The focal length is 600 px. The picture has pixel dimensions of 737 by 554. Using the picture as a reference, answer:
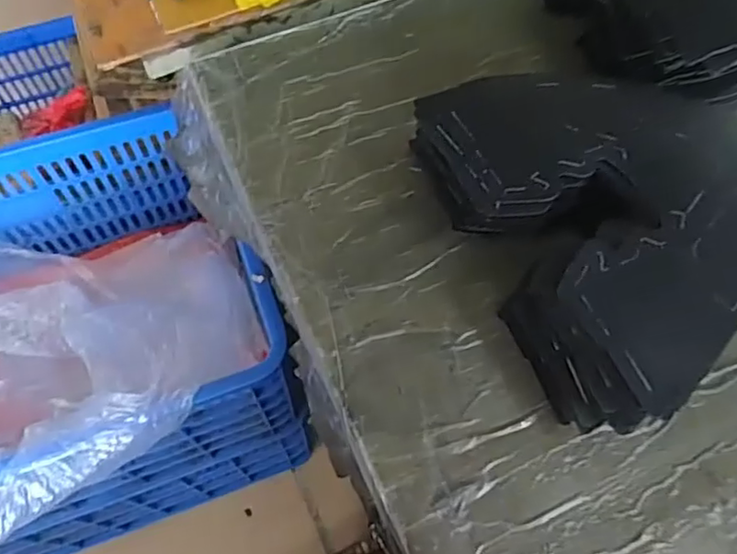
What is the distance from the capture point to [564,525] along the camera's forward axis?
0.408 m

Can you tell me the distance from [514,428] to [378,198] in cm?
20.9

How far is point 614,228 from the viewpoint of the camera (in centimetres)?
41.9

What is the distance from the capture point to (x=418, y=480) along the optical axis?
41.1 cm

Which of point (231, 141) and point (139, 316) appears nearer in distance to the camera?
point (231, 141)

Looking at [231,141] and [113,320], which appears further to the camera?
[113,320]

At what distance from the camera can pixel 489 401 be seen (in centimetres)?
43.8

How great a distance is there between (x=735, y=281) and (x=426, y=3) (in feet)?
1.241

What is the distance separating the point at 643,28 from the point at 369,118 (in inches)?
9.30

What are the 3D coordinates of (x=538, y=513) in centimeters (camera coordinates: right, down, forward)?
(11.3, 15.8, 41.2)

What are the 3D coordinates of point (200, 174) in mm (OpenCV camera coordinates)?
(-168, -102, 587)

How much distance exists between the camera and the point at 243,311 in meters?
0.811

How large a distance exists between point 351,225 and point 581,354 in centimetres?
20.0

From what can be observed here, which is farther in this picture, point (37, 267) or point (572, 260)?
point (37, 267)

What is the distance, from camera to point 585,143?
1.444ft

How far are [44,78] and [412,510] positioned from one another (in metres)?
1.131

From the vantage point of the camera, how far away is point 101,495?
2.788 ft

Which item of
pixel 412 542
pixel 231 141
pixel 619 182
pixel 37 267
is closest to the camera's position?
pixel 412 542

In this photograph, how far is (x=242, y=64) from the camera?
0.551 m

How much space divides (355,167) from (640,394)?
281 mm

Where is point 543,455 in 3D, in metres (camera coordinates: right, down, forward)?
(0.119, 0.122, 0.420)

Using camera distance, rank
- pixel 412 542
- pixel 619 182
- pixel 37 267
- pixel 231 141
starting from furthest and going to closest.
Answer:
pixel 37 267 → pixel 231 141 → pixel 619 182 → pixel 412 542

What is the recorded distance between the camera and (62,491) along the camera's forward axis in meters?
0.573
